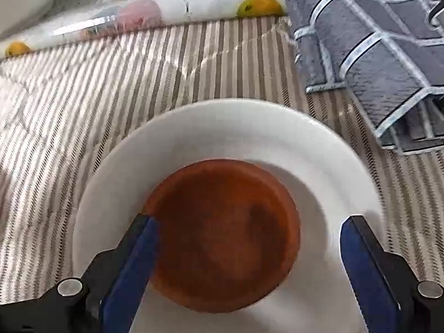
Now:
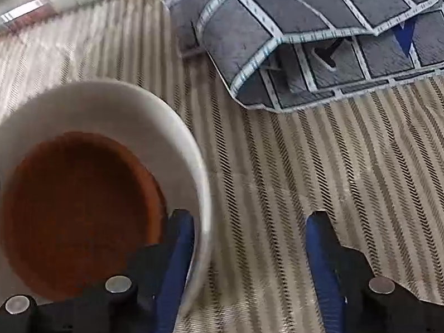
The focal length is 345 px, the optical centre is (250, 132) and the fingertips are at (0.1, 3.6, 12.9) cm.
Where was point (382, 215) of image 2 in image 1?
out of view
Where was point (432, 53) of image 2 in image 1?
out of view
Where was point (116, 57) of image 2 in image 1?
[235, 80]
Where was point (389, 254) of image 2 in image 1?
out of view
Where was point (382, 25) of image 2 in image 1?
out of view
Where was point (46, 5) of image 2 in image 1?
[156, 16]
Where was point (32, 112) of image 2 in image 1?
[166, 128]
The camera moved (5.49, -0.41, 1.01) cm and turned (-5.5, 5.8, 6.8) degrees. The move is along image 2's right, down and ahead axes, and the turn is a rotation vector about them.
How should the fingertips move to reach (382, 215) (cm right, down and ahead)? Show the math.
In image 1: out of view, so can't triangulate
Depth ~ 16.5 cm
Right of the camera ~ 6.9 cm
Down from the camera ~ 4.3 cm
Offset = (right, down, depth) - fingertips = (6.9, 4.3, 16.5) - (0.1, 3.6, 12.9) = (6.8, 0.7, 3.6) cm
Between the fingers? no
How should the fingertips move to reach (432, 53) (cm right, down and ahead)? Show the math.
In image 1: out of view, so can't triangulate
Depth ~ 20.5 cm
Right of the camera ~ 12.3 cm
Down from the camera ~ -5.3 cm
Offset = (right, down, depth) - fingertips = (12.3, -5.3, 20.5) - (0.1, 3.6, 12.9) = (12.2, -8.9, 7.6) cm
Between the fingers? no
